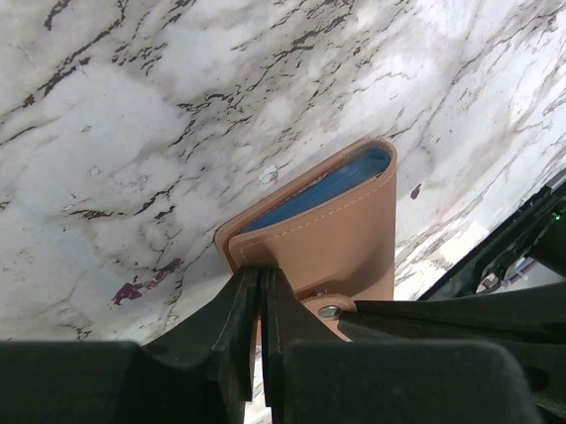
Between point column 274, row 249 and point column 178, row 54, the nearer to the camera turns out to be point column 178, row 54.
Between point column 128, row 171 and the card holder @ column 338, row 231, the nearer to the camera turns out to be point column 128, row 171.
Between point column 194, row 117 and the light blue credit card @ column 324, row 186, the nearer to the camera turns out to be point column 194, row 117.
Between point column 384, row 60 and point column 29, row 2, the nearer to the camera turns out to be point column 29, row 2.
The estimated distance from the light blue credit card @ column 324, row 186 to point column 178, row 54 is 71 mm.
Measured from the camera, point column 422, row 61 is 153 mm away.
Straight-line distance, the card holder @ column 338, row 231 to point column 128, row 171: 78 mm.
